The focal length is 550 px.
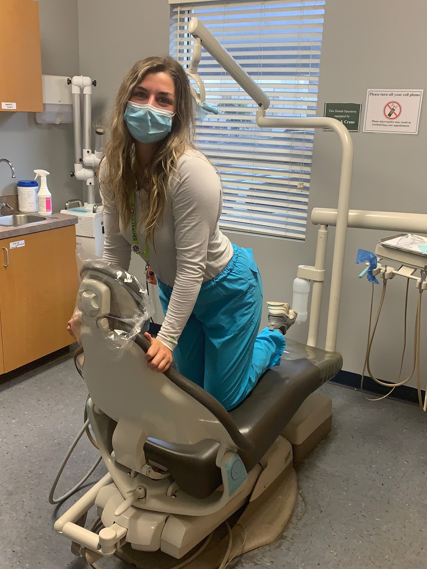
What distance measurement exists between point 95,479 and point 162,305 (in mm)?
792

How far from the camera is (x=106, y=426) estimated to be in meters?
1.64

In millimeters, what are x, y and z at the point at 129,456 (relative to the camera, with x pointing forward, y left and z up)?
(1513, 235, -478)

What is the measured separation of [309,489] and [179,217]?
1265 mm

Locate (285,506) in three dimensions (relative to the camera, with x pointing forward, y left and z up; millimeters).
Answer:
(1996, -261, -809)

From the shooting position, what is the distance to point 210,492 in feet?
5.19

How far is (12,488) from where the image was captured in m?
2.04

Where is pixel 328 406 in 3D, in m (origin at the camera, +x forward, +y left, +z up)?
(2.48, -0.51, -0.55)

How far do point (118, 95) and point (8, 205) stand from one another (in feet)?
6.25

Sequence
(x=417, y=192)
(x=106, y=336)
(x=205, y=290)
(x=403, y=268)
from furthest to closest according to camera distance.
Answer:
(x=417, y=192)
(x=403, y=268)
(x=205, y=290)
(x=106, y=336)

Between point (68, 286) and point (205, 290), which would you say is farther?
point (68, 286)

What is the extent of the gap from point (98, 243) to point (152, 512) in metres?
2.04

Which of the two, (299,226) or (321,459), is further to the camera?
(299,226)

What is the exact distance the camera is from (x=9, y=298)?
2.75 m

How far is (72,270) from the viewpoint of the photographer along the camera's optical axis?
311 cm

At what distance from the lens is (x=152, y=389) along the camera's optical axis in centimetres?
138

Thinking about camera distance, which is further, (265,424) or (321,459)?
(321,459)

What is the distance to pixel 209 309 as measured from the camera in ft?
5.52

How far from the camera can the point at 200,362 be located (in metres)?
1.84

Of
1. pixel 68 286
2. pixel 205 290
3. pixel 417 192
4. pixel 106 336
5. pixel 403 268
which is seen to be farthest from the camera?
pixel 68 286

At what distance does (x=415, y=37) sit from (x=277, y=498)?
2.06 m

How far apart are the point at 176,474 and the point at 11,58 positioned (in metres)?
2.29

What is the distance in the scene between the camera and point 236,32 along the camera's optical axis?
303cm
